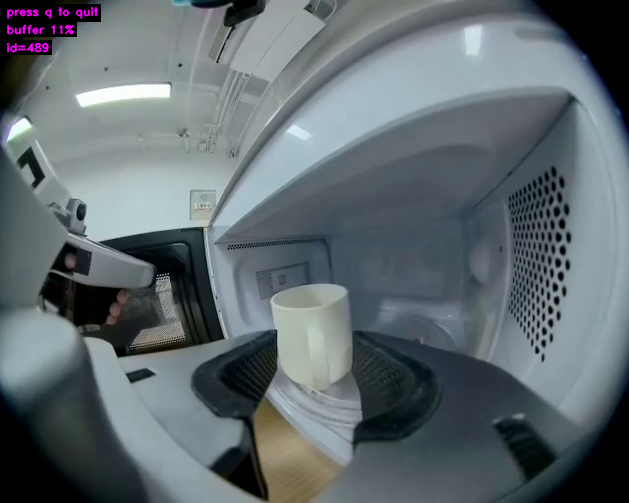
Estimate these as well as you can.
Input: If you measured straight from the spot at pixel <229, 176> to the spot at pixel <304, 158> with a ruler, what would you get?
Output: 309 centimetres
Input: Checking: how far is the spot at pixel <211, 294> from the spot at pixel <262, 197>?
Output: 20 centimetres
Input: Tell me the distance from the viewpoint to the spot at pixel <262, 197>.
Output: 7 centimetres
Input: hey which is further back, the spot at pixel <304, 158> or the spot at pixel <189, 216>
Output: the spot at pixel <189, 216>
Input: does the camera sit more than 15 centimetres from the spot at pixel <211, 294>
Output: yes
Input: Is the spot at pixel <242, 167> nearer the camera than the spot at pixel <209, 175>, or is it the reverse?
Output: the spot at pixel <242, 167>
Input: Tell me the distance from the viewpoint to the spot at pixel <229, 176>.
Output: 232 centimetres
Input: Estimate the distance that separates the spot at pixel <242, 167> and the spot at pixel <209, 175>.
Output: 303 centimetres
